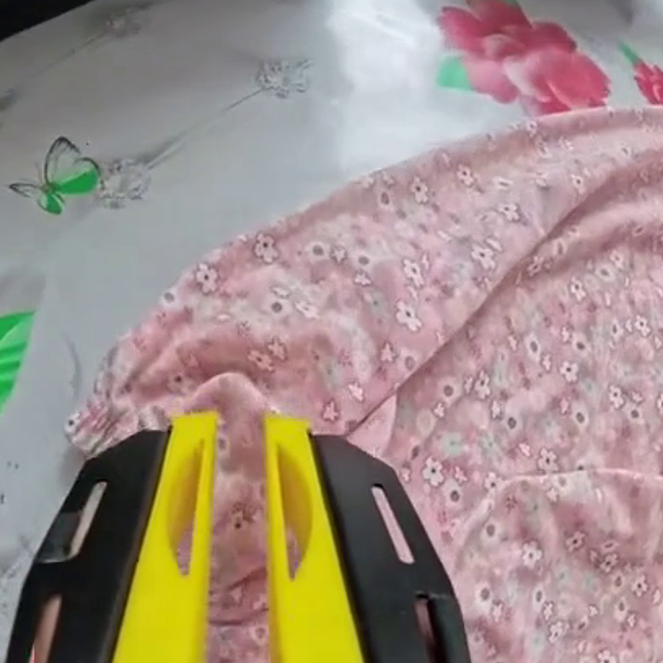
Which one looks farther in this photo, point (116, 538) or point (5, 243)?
point (5, 243)

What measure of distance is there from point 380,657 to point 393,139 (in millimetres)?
244

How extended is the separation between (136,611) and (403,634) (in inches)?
1.76

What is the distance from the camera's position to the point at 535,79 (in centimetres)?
28.2

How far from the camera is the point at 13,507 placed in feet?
0.539

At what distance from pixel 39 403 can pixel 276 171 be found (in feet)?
0.528

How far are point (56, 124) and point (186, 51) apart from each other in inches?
3.40

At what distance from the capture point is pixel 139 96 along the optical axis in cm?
22.6

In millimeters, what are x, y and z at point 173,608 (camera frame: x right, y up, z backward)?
(-25, -45, -62)

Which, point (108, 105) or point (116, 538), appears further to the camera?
point (108, 105)

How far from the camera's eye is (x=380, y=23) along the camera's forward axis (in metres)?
0.269

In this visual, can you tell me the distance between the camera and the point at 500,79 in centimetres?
27.5

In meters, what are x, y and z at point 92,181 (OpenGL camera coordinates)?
(-0.118, 0.081, -0.209)

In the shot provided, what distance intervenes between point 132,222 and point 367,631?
204 mm

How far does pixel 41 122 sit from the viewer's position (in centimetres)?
21.2

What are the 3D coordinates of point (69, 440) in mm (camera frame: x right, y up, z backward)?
(-115, -45, -175)

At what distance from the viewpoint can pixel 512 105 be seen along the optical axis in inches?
10.65

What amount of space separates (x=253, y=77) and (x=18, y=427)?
0.731 feet

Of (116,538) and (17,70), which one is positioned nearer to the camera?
(116,538)

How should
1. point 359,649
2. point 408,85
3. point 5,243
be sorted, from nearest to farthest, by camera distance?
point 359,649, point 5,243, point 408,85

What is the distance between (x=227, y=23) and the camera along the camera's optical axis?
24.9cm

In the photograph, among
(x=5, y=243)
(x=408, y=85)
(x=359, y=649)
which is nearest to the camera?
(x=359, y=649)

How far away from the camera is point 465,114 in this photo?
10.24 inches
